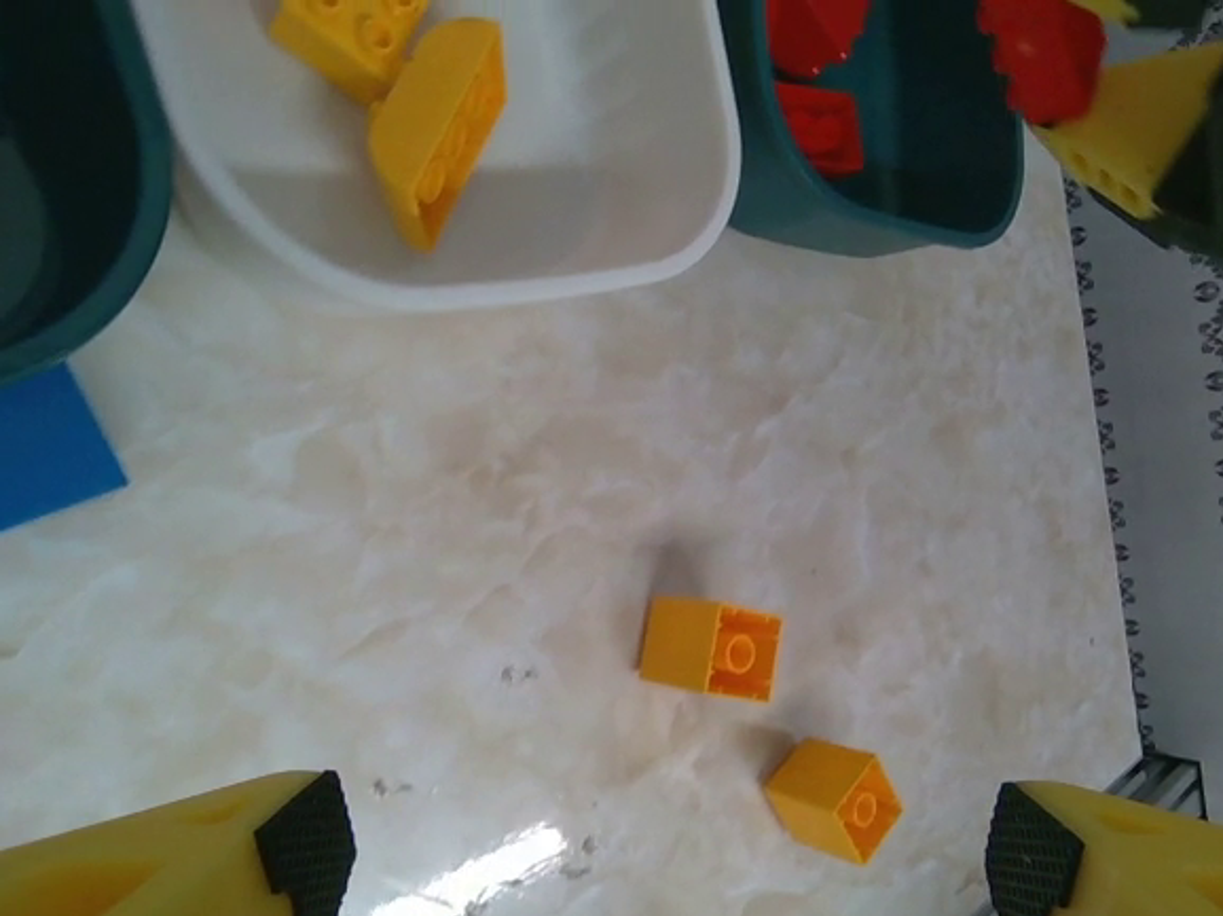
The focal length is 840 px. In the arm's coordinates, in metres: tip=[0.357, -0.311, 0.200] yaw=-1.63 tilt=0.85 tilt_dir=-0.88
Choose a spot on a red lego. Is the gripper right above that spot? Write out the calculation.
Red lego: at (1050, 41)
Spot straight below the gripper: (260, 674)
Gap right in the picture ~ 0.186 m
Gap up in the picture ~ 0.195 m
Picture right, in the arm's axes = (cos(yaw), sin(yaw)) = (cos(-1.63), sin(-1.63)) = (-0.059, -0.998)
Picture up, in the arm's axes = (-sin(yaw), cos(yaw)) = (0.998, -0.059)
Move = gap right * picture right + gap up * picture up = 0.186 * (-0.059, -0.998) + 0.195 * (0.998, -0.059) = (0.184, -0.197) m
New position = tip + move = (0.357, -0.311) + (0.184, -0.197) = (0.541, -0.508) m
Distance to move = sqrt(0.184**2 + (-0.197)**2) = 0.270 m
Lined up (within 0.02 m)? 0.270 >= 0.02, so no
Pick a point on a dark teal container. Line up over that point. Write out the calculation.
Dark teal container: at (942, 174)
Spot straight below the gripper: (260, 674)
Gap right in the picture ~ 0.279 m
Gap up in the picture ~ 0.220 m
Picture right, in the arm's axes = (cos(yaw), sin(yaw)) = (cos(-1.63), sin(-1.63)) = (-0.059, -0.998)
Picture up, in the arm's axes = (-sin(yaw), cos(yaw)) = (0.998, -0.059)
Move = gap right * picture right + gap up * picture up = 0.279 * (-0.059, -0.998) + 0.220 * (0.998, -0.059) = (0.203, -0.291) m
New position = tip + move = (0.357, -0.311) + (0.203, -0.291) = (0.560, -0.602) m
Distance to move = sqrt(0.203**2 + (-0.291)**2) = 0.355 m
Lined up before the move (within 0.02 m)? 0.355 >= 0.02, so no
